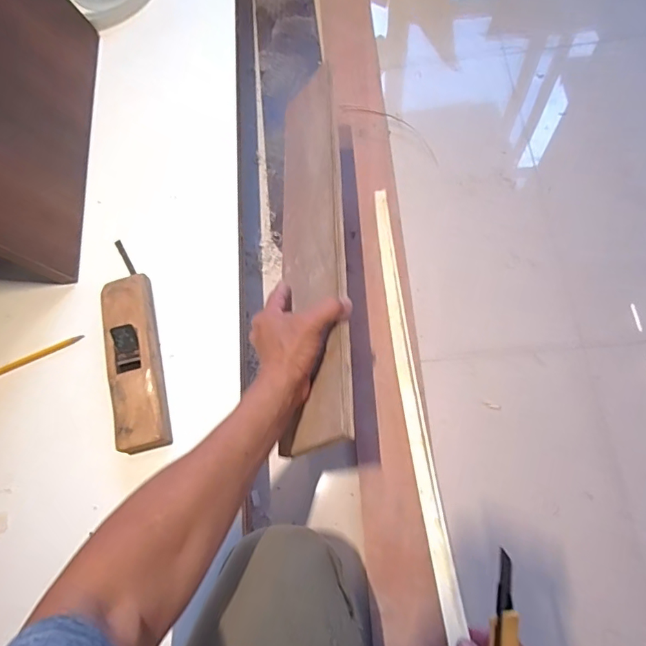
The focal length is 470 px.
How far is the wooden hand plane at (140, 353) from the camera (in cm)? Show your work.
Opposite edges: (125, 277), (146, 450)
Physical size: about 23.0 cm
Size in the image = sqrt((146 - 125)^2 + (450 - 277)^2) = 174 px
Depth = focal length * physical size / size in the image = 470 * 23.0 / 174 = 62.1 cm
